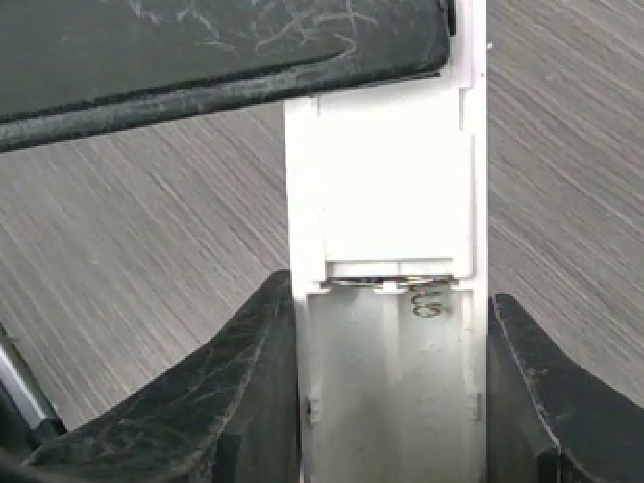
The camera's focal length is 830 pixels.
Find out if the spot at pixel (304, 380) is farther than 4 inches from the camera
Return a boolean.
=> True
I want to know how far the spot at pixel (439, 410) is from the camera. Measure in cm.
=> Roughly 12.6 centimetres.
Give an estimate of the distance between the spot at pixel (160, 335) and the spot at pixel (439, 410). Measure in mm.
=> Roughly 322 millimetres.
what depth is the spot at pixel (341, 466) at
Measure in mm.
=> Roughly 129 millimetres.
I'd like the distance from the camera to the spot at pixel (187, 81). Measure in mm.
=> Roughly 109 millimetres.
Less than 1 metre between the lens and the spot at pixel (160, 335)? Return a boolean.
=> True
